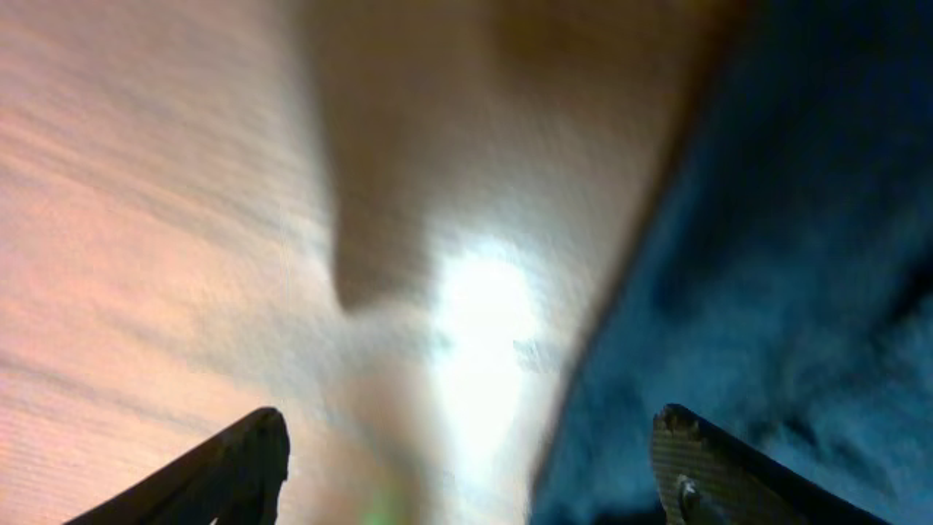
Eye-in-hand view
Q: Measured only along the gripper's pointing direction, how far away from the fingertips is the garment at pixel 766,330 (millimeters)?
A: It's 26 millimeters.
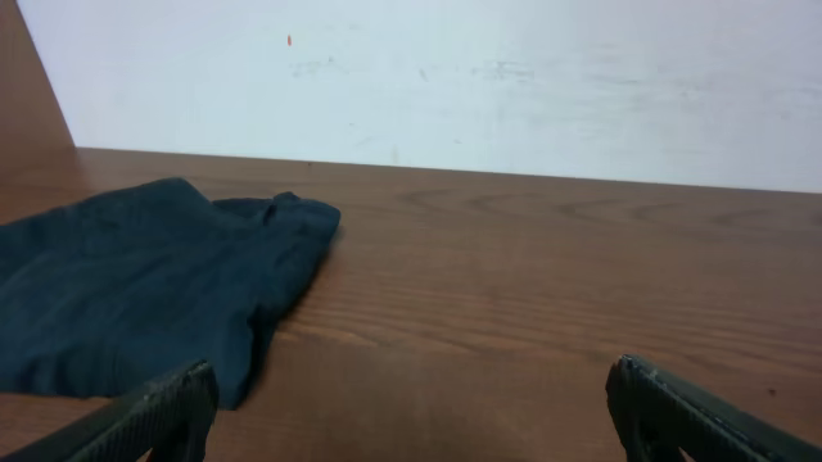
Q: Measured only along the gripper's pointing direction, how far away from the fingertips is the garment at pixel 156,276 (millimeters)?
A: It's 182 millimeters.
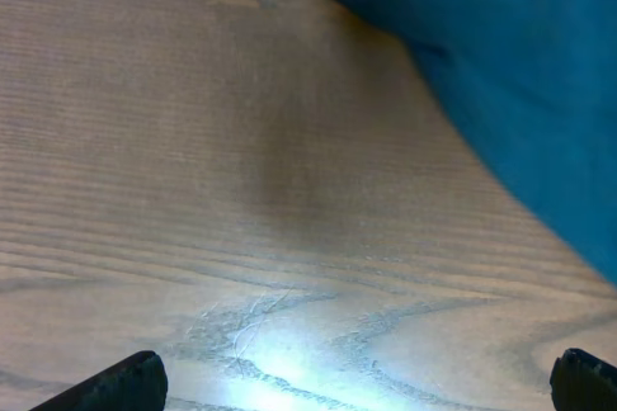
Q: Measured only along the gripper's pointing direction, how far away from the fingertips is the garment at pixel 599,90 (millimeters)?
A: It's 230 millimeters.
